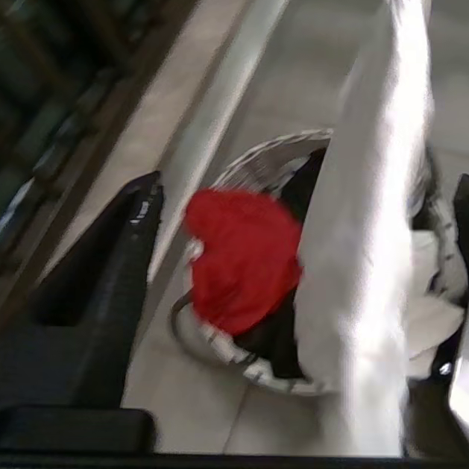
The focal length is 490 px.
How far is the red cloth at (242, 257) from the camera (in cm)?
67.9
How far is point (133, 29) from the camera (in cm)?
91.0
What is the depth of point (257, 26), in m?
1.169
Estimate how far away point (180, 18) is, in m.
0.945
